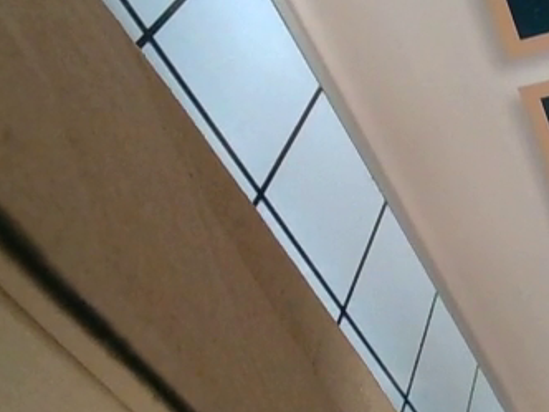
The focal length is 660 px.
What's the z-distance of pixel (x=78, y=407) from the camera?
About 24.9cm
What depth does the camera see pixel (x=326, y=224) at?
About 40.0cm
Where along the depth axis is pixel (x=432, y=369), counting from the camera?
About 48.9cm
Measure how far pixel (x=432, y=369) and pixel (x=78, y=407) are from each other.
About 31.3cm
